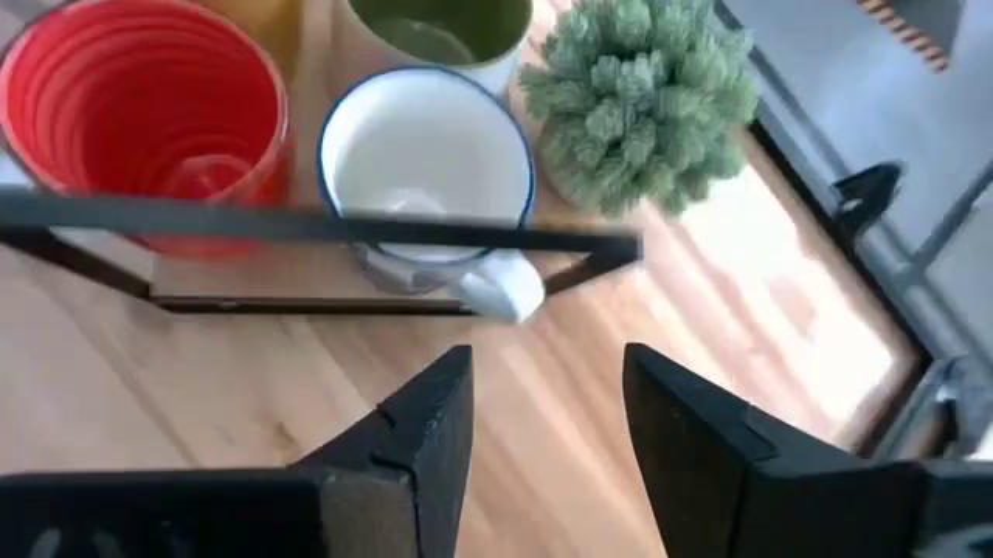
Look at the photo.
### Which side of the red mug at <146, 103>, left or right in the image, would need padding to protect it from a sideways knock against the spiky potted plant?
Right

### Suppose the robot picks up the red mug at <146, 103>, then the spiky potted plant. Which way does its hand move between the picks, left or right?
Right

